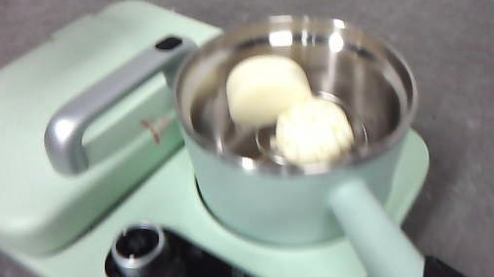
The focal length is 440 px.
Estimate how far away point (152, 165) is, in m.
0.340
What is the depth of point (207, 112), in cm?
30.4
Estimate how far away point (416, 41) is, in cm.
57.3
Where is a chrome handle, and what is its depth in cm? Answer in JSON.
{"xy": [68, 124], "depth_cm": 28.2}
